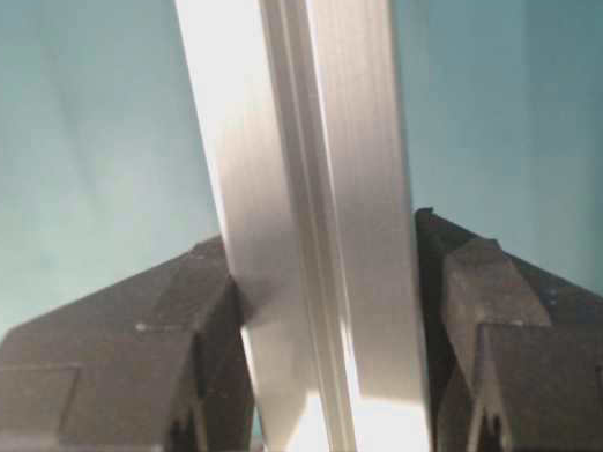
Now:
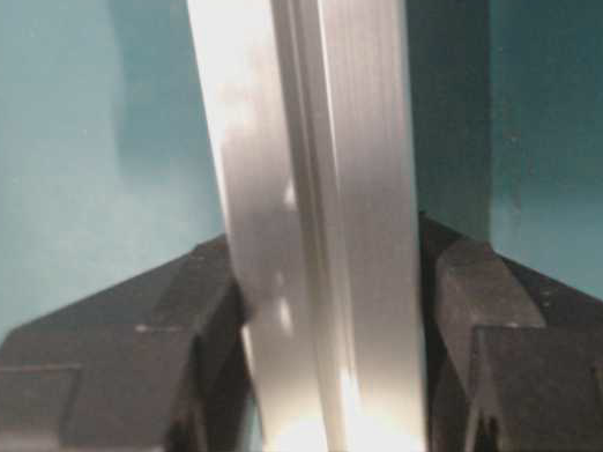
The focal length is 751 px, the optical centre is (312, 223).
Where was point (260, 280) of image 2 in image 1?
moved
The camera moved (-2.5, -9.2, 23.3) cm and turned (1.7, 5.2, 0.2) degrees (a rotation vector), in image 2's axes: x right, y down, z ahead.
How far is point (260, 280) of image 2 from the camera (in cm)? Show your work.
Same point in image 1: it moved, so can't triangulate
Depth ≈ 11.7 cm
